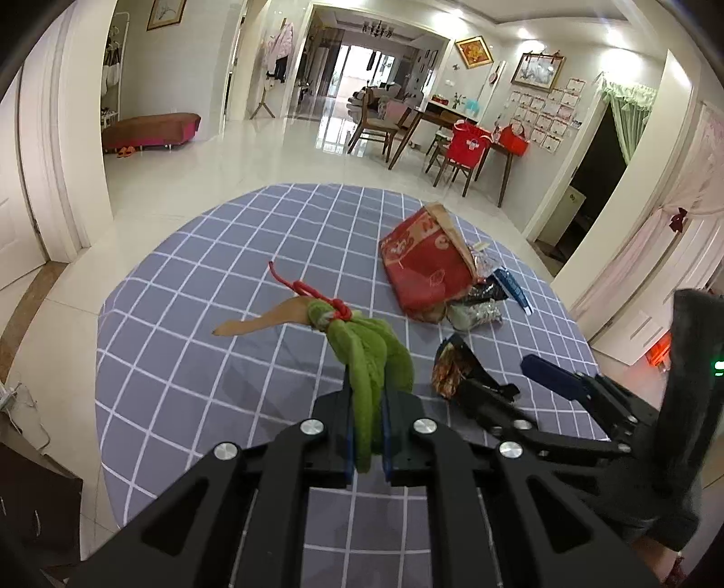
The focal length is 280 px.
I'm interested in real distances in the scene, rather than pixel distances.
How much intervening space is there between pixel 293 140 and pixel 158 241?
2.15 metres

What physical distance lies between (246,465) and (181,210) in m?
1.82

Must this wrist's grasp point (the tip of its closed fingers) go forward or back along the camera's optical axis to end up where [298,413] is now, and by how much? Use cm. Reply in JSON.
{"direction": "forward", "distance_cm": 2.8}

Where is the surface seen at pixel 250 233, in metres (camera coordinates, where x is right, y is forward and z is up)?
(-0.119, 0.268, 0.072)

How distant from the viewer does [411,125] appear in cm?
238.0

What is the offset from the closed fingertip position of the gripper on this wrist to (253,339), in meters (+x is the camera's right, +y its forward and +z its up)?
(-0.079, 0.056, 0.008)

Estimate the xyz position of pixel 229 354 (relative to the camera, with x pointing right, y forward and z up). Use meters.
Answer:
(-0.092, 0.173, -0.036)

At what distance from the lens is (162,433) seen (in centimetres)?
12.1

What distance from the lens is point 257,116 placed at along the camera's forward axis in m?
3.24

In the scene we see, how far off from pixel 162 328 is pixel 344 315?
0.488 feet

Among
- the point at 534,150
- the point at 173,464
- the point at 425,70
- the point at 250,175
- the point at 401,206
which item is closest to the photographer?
the point at 173,464

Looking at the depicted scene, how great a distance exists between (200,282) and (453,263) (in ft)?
0.72

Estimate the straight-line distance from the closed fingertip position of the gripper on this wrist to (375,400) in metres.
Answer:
0.04

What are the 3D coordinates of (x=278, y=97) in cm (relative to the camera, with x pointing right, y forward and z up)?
(-125.8, 309.9, 298.6)

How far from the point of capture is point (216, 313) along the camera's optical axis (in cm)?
19.1

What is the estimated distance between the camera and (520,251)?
223.8 cm

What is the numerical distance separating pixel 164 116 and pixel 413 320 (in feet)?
10.35

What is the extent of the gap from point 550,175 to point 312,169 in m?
2.31

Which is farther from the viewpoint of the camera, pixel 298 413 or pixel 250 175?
pixel 250 175

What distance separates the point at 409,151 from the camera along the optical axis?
3543 millimetres

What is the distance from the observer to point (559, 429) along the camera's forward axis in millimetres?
195

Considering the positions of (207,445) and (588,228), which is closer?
(207,445)

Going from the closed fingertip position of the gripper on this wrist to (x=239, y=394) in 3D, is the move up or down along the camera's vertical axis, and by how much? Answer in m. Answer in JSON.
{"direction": "down", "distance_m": 0.023}

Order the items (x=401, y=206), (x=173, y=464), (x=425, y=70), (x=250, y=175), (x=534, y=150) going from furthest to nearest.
(x=425, y=70) → (x=534, y=150) → (x=250, y=175) → (x=401, y=206) → (x=173, y=464)

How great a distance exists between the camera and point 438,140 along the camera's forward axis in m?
2.96

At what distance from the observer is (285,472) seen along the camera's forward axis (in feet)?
0.19
